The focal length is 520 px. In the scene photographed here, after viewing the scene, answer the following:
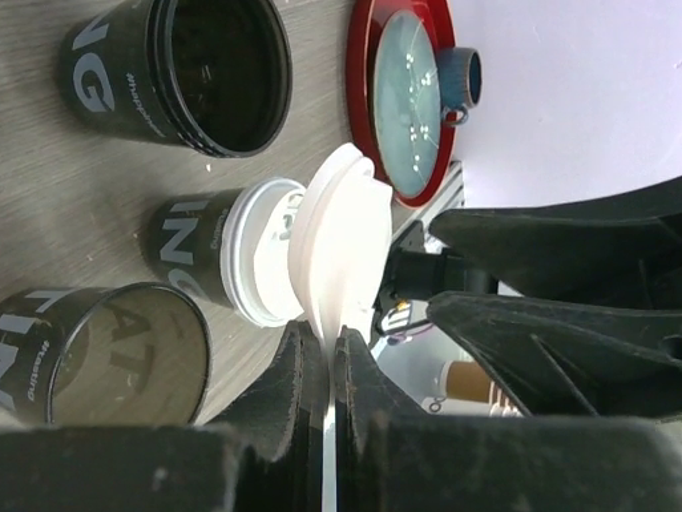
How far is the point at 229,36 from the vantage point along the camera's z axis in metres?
0.286

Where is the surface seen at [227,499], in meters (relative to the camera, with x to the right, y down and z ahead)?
(-0.007, 0.015, 0.032)

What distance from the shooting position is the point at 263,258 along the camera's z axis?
0.941ft

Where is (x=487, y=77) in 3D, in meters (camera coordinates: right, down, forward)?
(0.223, -0.272, 0.800)

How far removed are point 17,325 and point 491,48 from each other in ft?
2.426

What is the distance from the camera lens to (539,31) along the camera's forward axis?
2.409ft

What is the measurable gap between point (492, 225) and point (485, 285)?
0.387 m

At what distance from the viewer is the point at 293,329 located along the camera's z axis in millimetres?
131

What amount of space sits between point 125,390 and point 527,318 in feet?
0.694

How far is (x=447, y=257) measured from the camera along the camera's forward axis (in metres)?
0.634

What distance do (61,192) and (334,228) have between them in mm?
216

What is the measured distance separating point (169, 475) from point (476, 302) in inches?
6.51

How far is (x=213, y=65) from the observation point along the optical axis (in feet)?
0.982

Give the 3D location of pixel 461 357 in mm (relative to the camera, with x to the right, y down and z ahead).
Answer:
(232, 195, 1003)

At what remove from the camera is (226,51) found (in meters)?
0.292

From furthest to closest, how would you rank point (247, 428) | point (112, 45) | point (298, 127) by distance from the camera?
point (298, 127) > point (112, 45) > point (247, 428)

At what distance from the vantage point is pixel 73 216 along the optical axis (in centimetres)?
29.5

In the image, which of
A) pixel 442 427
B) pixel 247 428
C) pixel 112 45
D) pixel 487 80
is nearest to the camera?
pixel 442 427

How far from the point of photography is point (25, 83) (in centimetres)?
26.6

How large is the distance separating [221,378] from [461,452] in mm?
405

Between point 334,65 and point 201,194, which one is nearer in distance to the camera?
point 201,194

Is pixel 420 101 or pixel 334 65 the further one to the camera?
pixel 420 101

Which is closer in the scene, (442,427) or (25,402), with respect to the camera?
(442,427)
